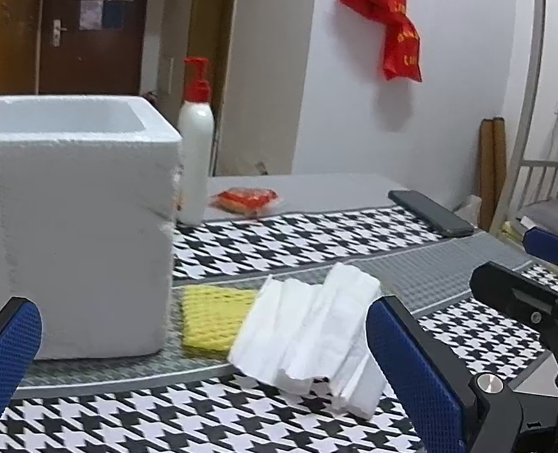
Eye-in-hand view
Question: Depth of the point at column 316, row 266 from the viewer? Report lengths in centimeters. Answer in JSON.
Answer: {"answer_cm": 43.3}

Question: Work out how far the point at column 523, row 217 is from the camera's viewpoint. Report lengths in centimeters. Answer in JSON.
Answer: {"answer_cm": 148.5}

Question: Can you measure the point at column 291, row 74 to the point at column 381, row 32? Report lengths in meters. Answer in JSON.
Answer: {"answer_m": 0.459}

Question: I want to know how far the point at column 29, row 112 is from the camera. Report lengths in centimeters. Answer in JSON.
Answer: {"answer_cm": 28.4}

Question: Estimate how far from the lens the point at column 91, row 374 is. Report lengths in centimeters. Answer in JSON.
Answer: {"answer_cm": 23.8}

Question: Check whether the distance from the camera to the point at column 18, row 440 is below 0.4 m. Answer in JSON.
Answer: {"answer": true}

